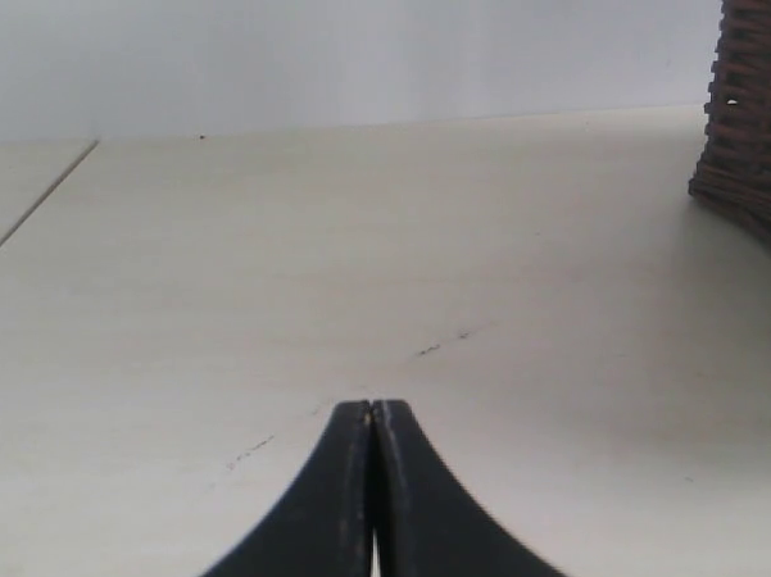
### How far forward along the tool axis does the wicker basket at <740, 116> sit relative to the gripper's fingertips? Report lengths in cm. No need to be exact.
32

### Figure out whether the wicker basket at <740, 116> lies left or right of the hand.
right

